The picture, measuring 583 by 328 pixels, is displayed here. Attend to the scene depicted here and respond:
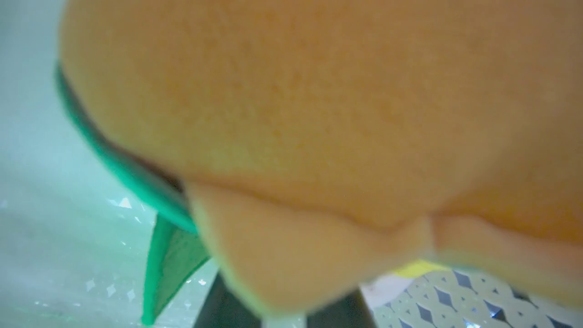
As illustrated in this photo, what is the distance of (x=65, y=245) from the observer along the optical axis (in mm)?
118

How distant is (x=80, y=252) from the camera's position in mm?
124

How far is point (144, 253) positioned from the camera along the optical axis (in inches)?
5.63

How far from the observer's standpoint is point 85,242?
0.408 ft

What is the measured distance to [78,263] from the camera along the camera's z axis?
0.125 m

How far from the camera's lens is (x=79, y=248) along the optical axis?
0.123 metres

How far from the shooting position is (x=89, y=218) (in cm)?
12.3

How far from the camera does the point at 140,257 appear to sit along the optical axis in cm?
14.2

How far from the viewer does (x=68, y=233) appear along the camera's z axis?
0.118m
